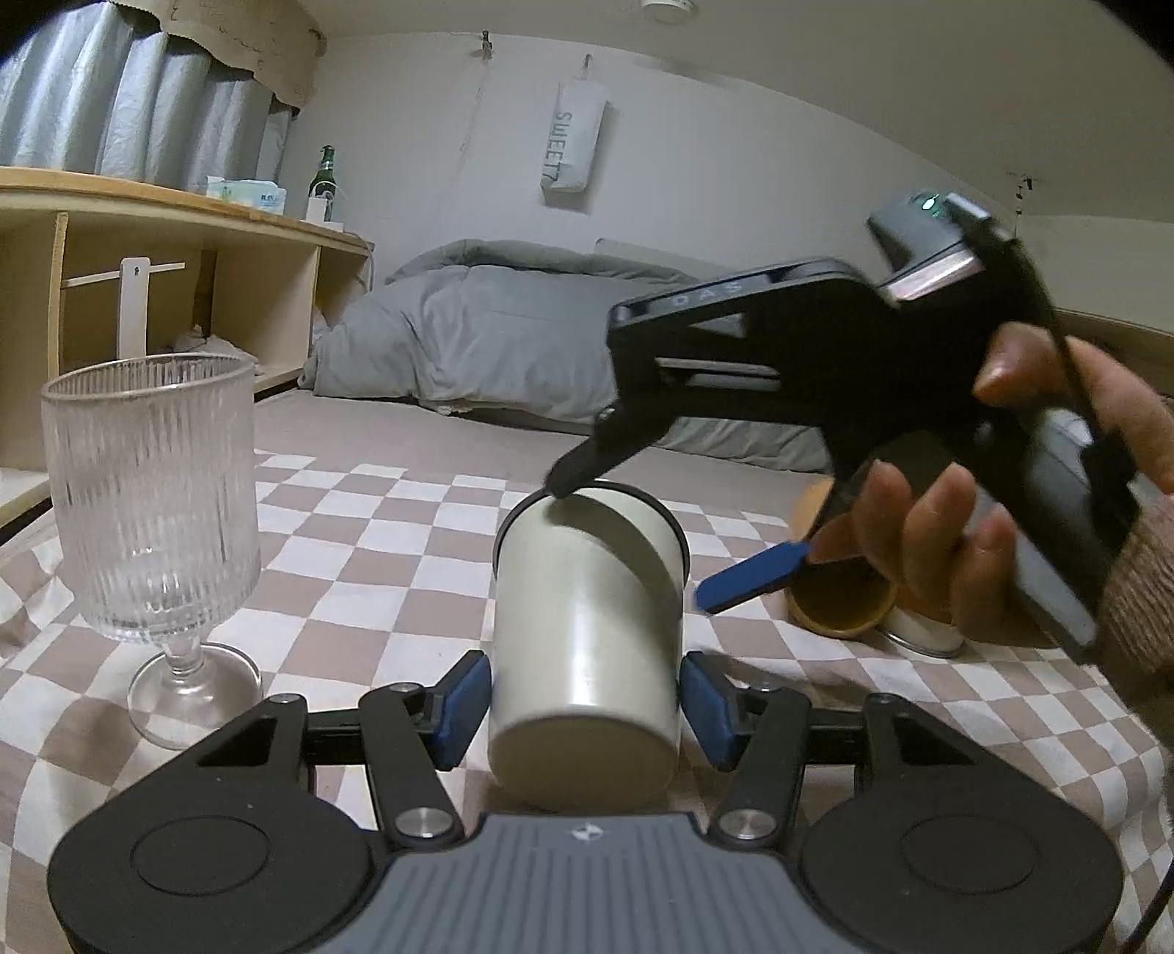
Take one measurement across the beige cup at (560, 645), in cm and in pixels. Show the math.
Physical span ≈ 5.0 cm
Endpoints: (493, 642), (681, 651)
Span in pixels = √((681 − 493)² + (651 − 642)²) = 188 px
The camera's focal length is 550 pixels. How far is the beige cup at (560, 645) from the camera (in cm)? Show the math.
Depth = focal length × physical span / span in pixels = 550 × 5.0 / 188 = 14.6 cm
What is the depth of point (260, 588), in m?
0.237
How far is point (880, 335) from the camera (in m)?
0.127
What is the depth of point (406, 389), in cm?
92.8
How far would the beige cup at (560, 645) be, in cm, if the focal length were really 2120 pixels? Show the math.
Depth = focal length × physical span / span in pixels = 2120 × 5.0 / 188 = 56.4 cm
